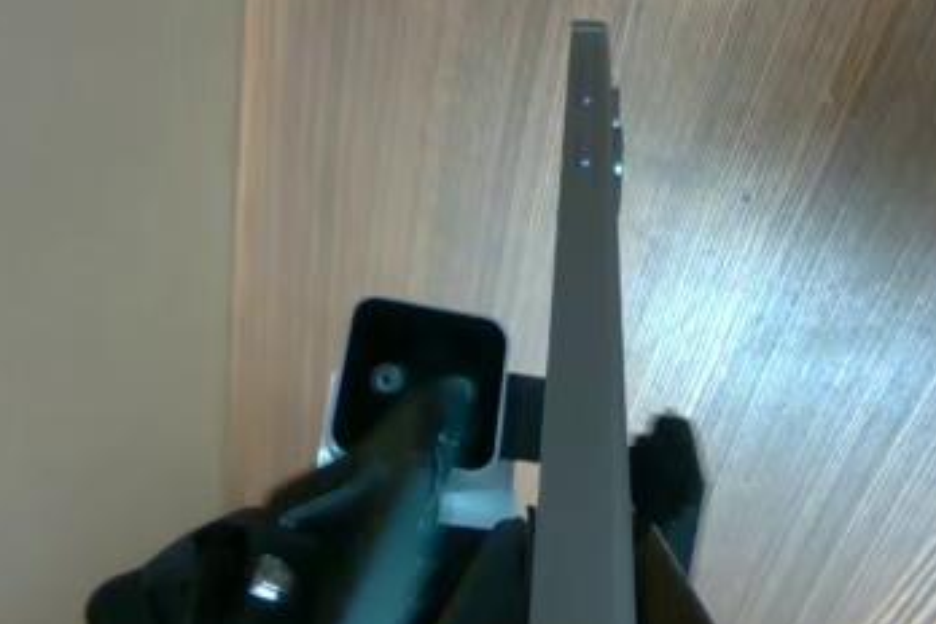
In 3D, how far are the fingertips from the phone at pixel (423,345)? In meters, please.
0.140 m.

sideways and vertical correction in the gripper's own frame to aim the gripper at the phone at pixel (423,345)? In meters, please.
Left: 0.042 m, then down: 0.049 m.

